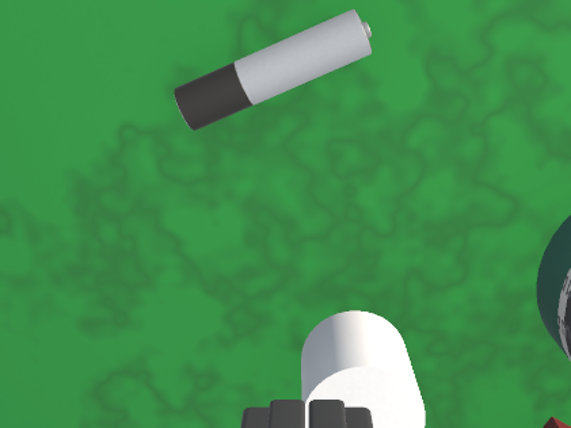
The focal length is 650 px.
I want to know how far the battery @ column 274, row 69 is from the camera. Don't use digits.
Fourteen centimetres.
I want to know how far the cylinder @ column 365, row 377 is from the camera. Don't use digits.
Fourteen centimetres.
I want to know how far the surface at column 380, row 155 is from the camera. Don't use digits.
Sixteen centimetres.
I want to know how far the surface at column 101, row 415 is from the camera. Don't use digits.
Eighteen centimetres.
